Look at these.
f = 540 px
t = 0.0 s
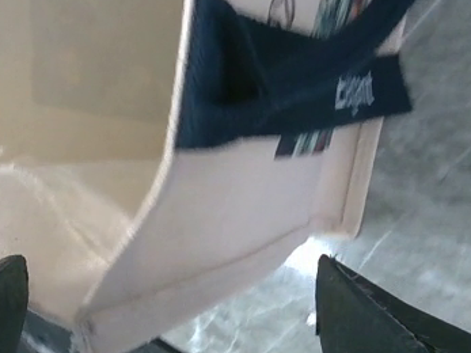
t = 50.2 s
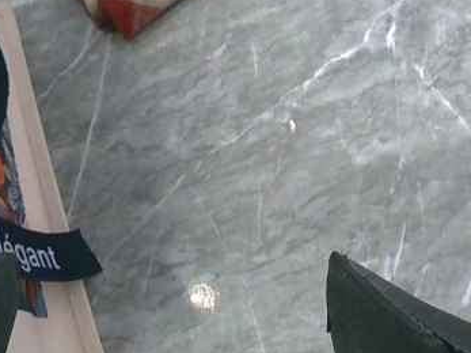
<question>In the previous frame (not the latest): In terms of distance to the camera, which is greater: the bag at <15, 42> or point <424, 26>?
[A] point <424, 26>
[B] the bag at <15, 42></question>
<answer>A</answer>
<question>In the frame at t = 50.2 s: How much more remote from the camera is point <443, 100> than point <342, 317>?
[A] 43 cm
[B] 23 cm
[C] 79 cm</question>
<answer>B</answer>
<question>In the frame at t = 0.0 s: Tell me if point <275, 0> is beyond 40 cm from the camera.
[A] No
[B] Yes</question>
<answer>A</answer>
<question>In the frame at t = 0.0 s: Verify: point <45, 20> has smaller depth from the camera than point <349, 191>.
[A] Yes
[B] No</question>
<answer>A</answer>
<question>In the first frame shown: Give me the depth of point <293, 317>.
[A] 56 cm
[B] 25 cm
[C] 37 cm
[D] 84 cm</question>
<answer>C</answer>
